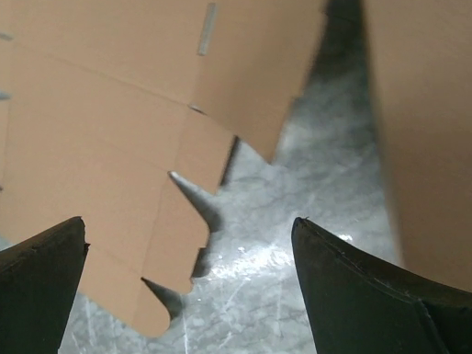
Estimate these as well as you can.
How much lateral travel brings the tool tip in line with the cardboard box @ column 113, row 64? Left by 58 millimetres.
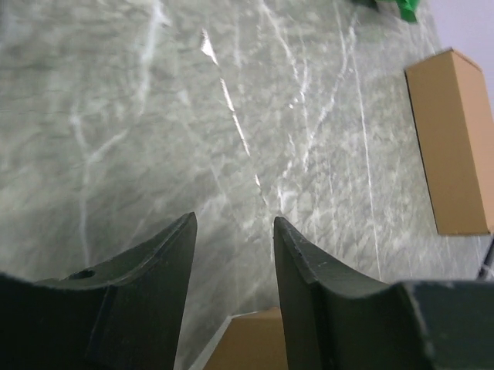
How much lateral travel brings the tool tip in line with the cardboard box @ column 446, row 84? Right by 282 millimetres.
